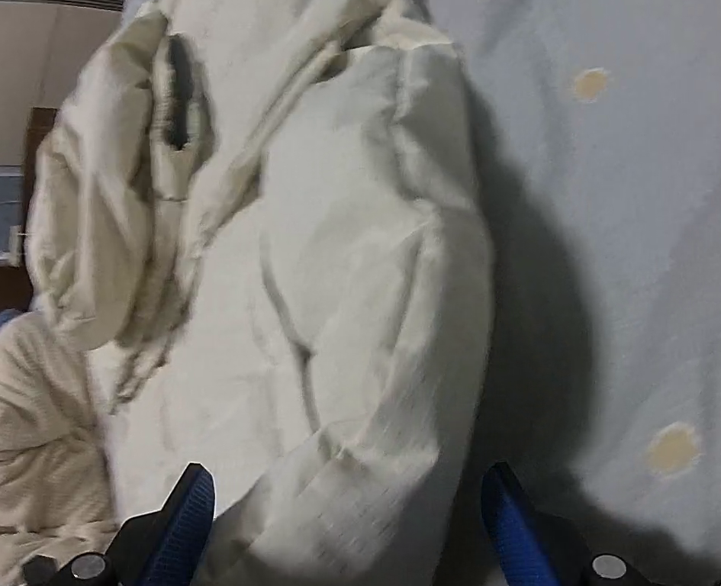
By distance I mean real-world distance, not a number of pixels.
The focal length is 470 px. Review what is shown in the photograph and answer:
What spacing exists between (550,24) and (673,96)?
0.054 meters

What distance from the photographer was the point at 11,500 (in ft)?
2.194

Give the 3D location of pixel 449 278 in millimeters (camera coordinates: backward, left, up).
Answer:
(-105, -20, 3)

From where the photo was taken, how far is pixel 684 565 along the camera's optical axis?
0.081 m

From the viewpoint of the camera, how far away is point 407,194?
11.7 centimetres

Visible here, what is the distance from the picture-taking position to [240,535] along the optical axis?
3.78 inches

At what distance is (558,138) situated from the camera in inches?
5.08

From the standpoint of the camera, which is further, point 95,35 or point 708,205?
point 95,35

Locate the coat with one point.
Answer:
(291, 285)

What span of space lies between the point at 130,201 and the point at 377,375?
0.789ft

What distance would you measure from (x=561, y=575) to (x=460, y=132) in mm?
123

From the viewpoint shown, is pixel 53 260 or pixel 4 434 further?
pixel 4 434

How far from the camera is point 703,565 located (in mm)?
77

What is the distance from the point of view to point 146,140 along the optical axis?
0.268m

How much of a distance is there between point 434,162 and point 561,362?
0.064 meters

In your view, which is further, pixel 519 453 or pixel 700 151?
pixel 519 453

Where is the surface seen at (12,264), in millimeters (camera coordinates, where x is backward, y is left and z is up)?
(-1421, 1306, 159)

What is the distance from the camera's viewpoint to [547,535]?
0.080 metres
